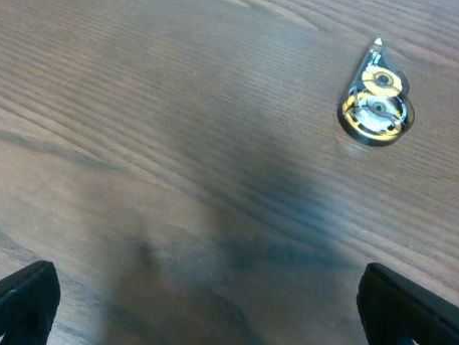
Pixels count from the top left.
- Where's the small teardrop-shaped correction-tape dispenser relative to you, gripper frame, all three ways in centimeters?
- right by 11.4 centimetres; up by 1.0 centimetres; forward by 14.3 centimetres
